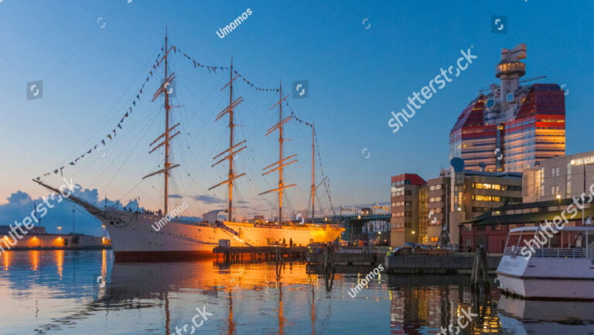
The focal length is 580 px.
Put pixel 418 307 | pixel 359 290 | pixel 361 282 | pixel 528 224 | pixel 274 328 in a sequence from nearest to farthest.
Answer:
pixel 274 328, pixel 418 307, pixel 359 290, pixel 361 282, pixel 528 224

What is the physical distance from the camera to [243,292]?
1580 inches

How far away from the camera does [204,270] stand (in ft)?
215

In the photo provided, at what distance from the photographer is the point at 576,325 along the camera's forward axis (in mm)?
27469

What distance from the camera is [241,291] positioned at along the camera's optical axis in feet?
133

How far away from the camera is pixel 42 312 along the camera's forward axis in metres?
30.1

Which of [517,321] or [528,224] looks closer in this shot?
[517,321]

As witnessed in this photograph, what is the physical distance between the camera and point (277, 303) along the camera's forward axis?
34.1 m

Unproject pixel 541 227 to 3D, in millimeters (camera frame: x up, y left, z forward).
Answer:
(-3743, -15138, 36281)

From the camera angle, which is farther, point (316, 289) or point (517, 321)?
point (316, 289)

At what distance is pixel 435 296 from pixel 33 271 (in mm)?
45621

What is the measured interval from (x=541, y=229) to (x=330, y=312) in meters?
15.4

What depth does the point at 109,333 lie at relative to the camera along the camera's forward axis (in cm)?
2452

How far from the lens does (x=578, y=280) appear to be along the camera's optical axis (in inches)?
1387

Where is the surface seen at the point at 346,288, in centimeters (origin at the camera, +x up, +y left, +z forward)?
(-898, -369, 4325)

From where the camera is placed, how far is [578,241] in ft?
143

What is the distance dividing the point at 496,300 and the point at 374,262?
37056 millimetres

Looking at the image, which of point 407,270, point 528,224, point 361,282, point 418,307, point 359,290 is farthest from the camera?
point 528,224

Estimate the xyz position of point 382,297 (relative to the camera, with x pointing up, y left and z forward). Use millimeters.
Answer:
(-8366, -5503, 37656)

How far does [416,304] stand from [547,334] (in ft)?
32.6

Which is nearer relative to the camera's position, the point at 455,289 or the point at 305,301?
the point at 305,301

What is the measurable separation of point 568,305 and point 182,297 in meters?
23.0

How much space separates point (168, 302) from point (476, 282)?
22.0 m
